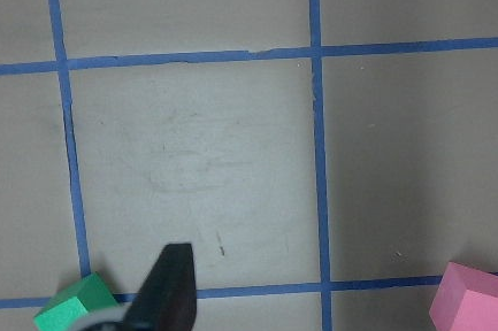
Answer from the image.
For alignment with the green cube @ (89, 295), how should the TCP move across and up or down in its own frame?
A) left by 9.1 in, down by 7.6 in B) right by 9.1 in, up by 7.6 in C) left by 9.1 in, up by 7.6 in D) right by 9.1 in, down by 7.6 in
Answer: A
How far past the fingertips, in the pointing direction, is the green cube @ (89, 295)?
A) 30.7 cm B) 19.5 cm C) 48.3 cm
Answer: A
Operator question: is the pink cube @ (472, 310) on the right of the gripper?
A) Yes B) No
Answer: A
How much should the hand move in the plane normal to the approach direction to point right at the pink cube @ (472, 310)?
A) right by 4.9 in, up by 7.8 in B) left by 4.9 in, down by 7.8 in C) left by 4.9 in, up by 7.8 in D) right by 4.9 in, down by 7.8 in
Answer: D
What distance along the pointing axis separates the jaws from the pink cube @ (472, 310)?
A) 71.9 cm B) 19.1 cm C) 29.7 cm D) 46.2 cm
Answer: C
